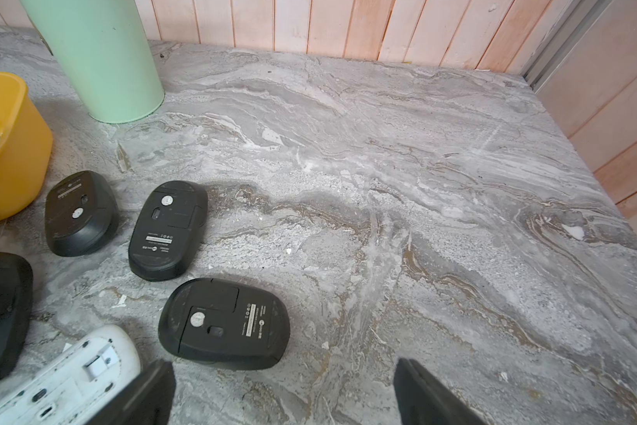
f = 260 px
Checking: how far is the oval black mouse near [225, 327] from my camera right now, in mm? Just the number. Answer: 192
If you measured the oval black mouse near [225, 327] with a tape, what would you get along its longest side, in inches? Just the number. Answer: 3.8
